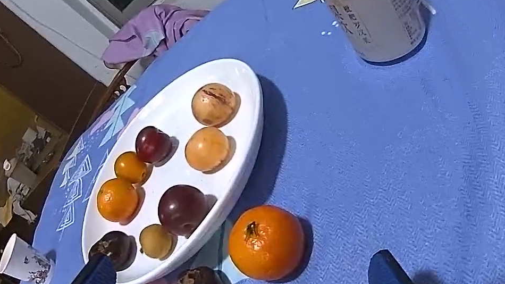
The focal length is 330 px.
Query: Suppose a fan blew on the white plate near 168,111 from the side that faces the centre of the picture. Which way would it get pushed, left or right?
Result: left
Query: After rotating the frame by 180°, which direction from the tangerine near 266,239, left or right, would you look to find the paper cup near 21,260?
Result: right
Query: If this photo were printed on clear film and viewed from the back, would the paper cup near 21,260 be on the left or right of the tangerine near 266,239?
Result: right
